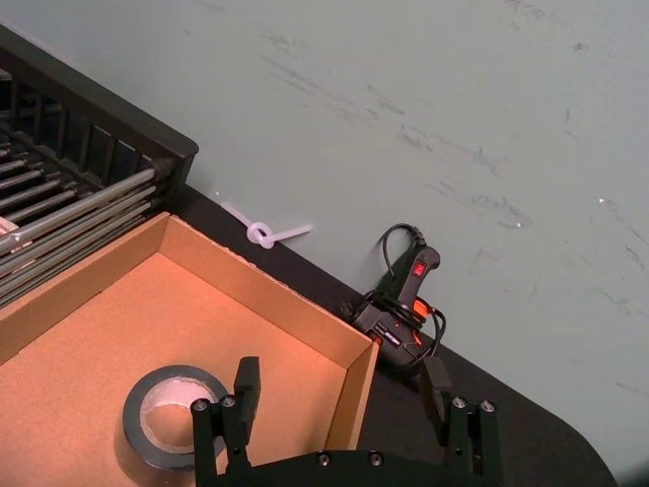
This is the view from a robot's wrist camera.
Work out how far the surface at [291, 447] is from the camera's viewpoint.
approximately 258 mm
Estimate the distance between the camera and the surface at [133, 152].
approximately 321 mm
camera to the surface at [269, 47] distance pls
approximately 339 mm
